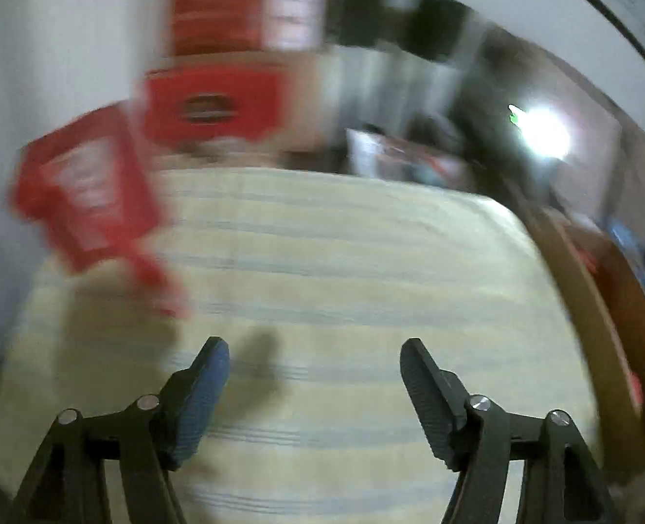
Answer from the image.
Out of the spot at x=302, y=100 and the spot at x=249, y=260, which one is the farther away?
the spot at x=302, y=100
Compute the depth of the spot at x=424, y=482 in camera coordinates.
around 6.1 inches
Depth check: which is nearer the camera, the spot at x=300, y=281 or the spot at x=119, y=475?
the spot at x=119, y=475
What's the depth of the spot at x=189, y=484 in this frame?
around 5.3 inches
